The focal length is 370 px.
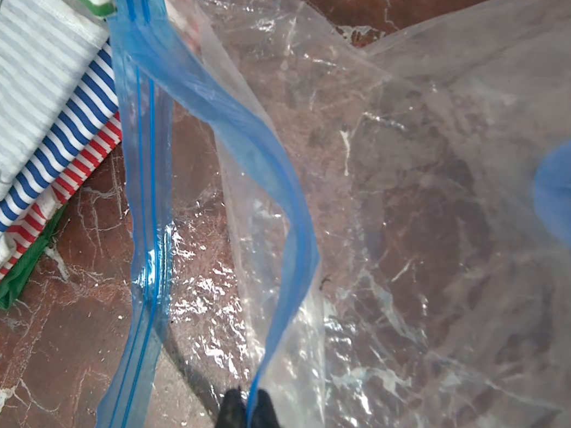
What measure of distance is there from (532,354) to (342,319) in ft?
0.296

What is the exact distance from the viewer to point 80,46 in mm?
222

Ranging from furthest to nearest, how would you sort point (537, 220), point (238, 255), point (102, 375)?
point (102, 375) → point (238, 255) → point (537, 220)

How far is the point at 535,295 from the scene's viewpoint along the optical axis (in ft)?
0.652

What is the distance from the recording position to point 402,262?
0.213m

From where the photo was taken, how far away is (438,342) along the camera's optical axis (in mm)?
206

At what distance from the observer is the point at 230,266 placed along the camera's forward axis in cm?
24.2

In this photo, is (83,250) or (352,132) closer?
(352,132)

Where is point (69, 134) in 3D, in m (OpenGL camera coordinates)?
(-0.148, 0.051, -0.233)

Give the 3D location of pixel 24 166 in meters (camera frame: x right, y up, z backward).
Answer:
(-0.180, 0.030, -0.232)

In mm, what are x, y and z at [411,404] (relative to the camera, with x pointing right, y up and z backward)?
(64, -93, -206)

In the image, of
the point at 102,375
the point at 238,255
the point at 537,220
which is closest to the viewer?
the point at 537,220

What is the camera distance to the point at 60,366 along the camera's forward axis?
0.269 meters

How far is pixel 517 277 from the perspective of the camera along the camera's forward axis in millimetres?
201

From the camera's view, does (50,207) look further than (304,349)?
Yes

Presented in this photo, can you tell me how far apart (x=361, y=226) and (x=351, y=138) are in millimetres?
49

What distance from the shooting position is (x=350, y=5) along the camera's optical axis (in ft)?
0.789

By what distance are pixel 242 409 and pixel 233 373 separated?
6.31 inches

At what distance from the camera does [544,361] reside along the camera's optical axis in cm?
19.6

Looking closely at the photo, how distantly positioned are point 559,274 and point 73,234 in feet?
1.023

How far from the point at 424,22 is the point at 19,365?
374mm

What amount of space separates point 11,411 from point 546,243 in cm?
37.9
